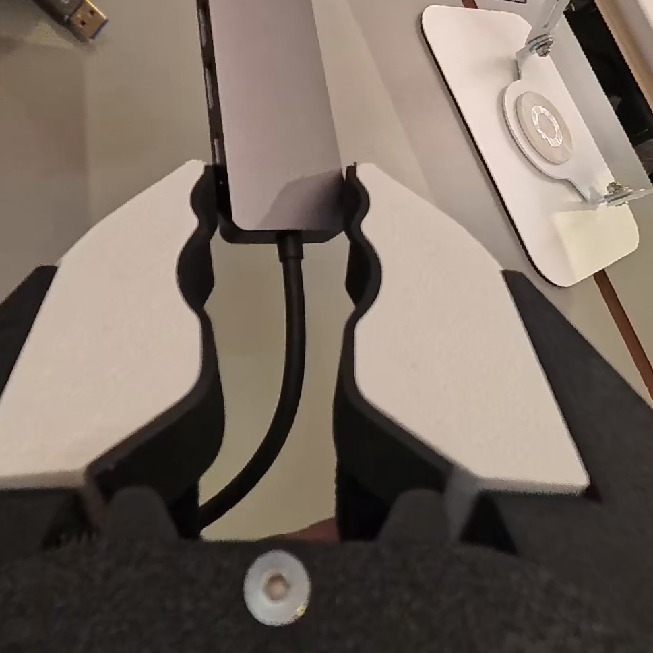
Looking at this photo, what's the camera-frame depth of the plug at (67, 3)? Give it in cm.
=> Approximately 19.8 cm.
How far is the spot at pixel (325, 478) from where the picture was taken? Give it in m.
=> It's roughly 0.245 m from the lens.
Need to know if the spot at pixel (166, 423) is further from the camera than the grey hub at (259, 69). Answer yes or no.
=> no
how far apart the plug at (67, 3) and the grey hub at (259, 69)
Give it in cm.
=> ~13.4 cm
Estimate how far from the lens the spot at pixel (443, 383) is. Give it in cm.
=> Approximately 7.8 cm.
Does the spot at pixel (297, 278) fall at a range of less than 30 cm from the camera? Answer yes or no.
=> yes
